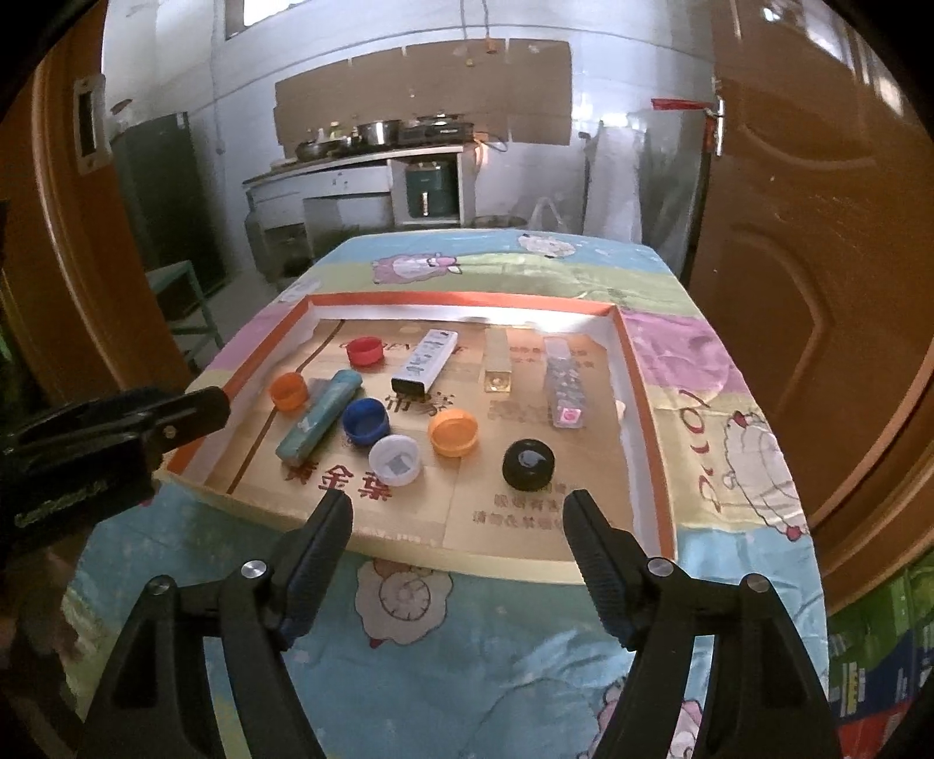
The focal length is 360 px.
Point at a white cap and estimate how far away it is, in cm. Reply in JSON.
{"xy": [394, 457], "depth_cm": 21.3}
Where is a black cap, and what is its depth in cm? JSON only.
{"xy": [526, 459], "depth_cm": 19.7}
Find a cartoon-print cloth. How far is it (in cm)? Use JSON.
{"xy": [416, 662], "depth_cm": 13.1}
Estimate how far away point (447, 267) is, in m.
0.436
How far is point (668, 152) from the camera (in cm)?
109.4
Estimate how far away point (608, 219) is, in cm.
116.3
